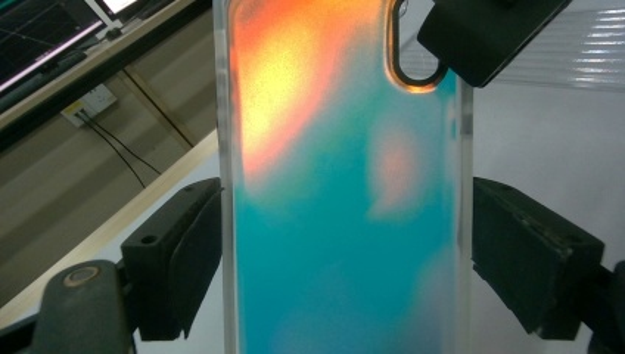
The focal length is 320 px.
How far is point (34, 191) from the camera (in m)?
1.113
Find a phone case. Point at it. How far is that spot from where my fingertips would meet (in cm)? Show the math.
Where the fingertips would meet: pixel (340, 198), depth ~ 11.4 cm
Phone case: pixel (339, 130), depth ~ 8.6 cm
Ahead = object depth - fingertip depth = 8.6 - 11.4 = -2.8 cm
Right of the fingertips ~ -0.2 cm
Down from the fingertips ~ -2.0 cm
Total distance = sqrt(ahead**2 + right**2 + down**2) = sqrt((-2.8)**2 + (-0.2)**2 + (-2.0)**2) = 3.4 cm
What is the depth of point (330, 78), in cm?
8.4
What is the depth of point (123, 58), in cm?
116.8
